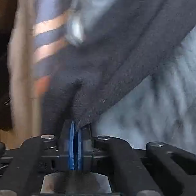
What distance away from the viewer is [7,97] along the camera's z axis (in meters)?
0.808

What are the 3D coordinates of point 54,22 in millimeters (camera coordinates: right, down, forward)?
(-56, -99, 308)

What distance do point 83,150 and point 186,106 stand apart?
0.093 m

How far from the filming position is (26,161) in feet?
0.284

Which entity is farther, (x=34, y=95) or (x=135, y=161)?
(x=34, y=95)

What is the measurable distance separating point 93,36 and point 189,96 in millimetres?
110

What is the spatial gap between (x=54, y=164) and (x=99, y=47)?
136 millimetres

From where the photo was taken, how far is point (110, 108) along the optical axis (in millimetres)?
195

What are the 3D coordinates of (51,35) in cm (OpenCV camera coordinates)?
(-5.8, -7.8, 29.7)

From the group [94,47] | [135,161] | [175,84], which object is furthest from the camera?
[94,47]

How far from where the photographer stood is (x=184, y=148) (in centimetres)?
16.0

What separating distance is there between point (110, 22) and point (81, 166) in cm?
15.6

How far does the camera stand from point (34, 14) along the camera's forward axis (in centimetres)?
34.6

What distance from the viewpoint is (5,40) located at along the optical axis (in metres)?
0.697

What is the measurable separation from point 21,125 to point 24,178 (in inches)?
9.30

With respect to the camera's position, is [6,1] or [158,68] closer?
[158,68]

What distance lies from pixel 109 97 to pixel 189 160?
0.348ft

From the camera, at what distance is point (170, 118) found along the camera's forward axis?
0.572 ft

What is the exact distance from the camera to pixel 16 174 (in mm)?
75

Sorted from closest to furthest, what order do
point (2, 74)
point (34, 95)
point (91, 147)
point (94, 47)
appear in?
point (91, 147)
point (94, 47)
point (34, 95)
point (2, 74)

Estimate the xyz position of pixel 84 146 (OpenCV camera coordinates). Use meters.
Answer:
(-0.006, 0.023, 0.117)

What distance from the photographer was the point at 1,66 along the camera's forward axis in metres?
0.716

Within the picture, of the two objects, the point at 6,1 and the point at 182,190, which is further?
the point at 6,1
